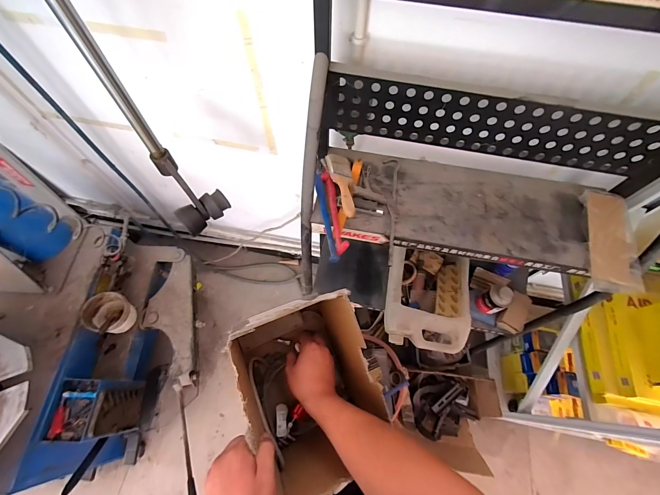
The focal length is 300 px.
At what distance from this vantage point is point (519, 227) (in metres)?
0.626

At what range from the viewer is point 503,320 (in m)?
0.847

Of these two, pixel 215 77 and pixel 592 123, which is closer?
pixel 592 123

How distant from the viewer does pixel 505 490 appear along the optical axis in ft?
3.732

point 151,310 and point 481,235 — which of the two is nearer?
point 481,235

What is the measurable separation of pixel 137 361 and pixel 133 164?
2.264 ft

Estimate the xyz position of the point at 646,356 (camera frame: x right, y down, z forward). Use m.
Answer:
(0.751, 0.260, 0.705)

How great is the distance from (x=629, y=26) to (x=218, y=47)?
0.688 m

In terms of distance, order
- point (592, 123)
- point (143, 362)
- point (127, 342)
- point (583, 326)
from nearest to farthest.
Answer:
point (592, 123), point (583, 326), point (127, 342), point (143, 362)

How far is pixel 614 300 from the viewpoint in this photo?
0.778 metres

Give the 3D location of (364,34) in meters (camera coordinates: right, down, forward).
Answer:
(0.061, -0.379, 0.529)

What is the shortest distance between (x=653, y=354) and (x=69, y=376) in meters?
1.514

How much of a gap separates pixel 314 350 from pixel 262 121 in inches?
23.05

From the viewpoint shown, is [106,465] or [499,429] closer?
[106,465]

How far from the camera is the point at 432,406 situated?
1.160 m

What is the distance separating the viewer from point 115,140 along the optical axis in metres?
0.963

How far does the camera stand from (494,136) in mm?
573

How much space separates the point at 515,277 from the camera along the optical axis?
88.2 cm

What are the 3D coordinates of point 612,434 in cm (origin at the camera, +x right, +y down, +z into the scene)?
(64.3, 42.6, 67.6)

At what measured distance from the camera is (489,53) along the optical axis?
53.8 cm

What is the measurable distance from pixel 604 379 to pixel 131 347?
136.8 cm

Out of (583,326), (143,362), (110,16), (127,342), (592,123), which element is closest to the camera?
(592,123)

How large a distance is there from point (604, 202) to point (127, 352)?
53.71 inches
